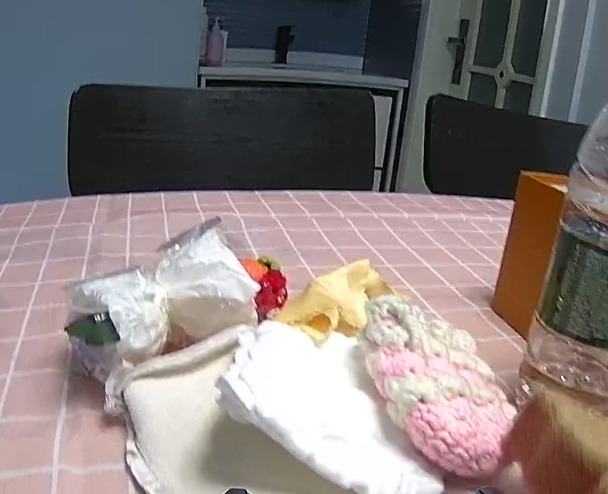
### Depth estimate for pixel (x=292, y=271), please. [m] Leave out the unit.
0.49

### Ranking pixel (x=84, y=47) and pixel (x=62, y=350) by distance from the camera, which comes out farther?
pixel (x=84, y=47)

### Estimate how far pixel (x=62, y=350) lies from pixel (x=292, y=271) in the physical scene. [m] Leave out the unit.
0.21

